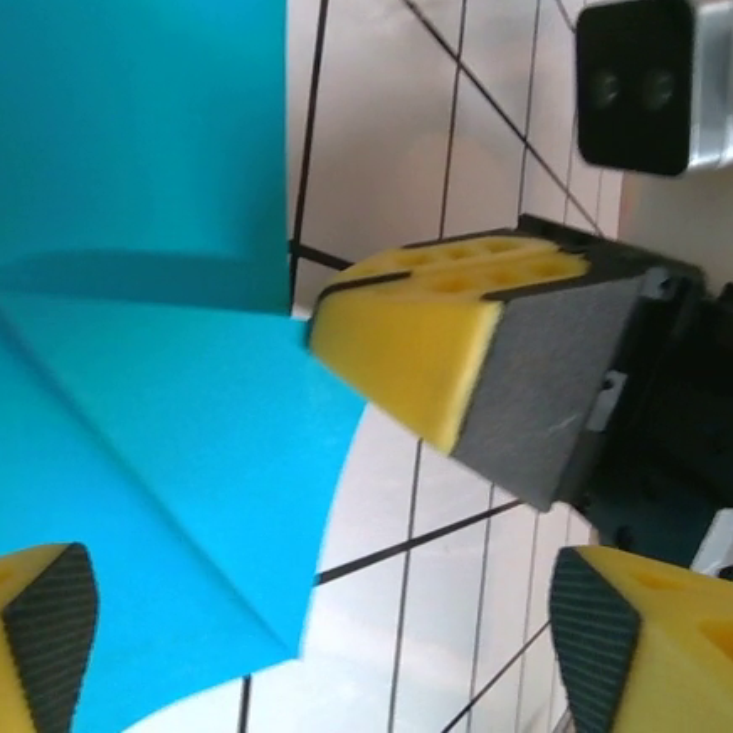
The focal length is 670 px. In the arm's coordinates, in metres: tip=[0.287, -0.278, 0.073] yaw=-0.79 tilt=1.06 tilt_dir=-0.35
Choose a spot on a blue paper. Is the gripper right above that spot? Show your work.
Blue paper: at (120, 395)
Going straight down, the gripper lands at: (44, 497)
Error right in the picture ≈ 0.018 m
Error up in the picture ≈ 0.017 m
Picture right, in the arm's axes = (cos(yaw), sin(yaw)) = (cos(-0.79), sin(-0.79)) = (0.704, -0.710)
Picture up, in the arm's axes = (-sin(yaw), cos(yaw)) = (0.710, 0.704)
Move = error right · picture right + error up · picture up = 0.018 · (0.704, -0.710) + 0.017 · (0.710, 0.704) = (0.025, -0.001) m
Goal = tip + move = (0.287, -0.278) + (0.025, -0.001) = (0.312, -0.279) m
Distance to move = √(0.025² + (-0.001)²) = 0.025 m
Lined up (within 0.02 m)? 0.025 ≥ 0.02, so no
